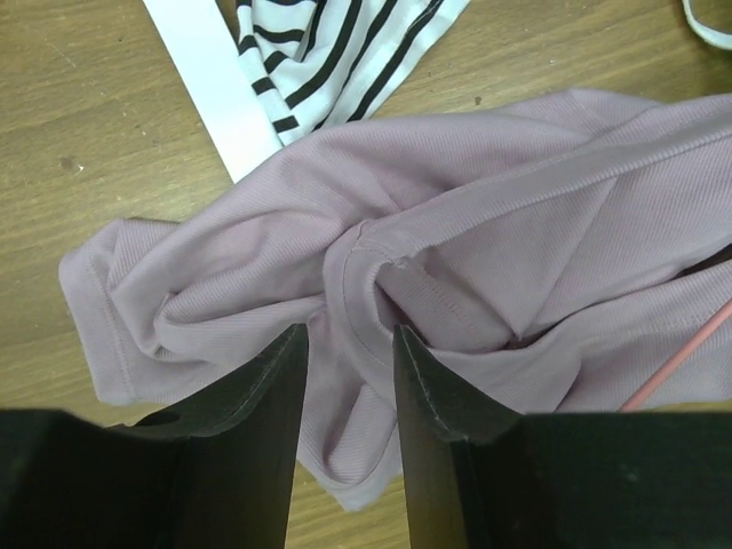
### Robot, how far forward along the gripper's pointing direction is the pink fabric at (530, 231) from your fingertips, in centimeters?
6.1 cm

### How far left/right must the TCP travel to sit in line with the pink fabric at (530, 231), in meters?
0.077 m to the right

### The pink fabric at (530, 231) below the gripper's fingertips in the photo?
no

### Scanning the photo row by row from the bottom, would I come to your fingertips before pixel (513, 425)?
no

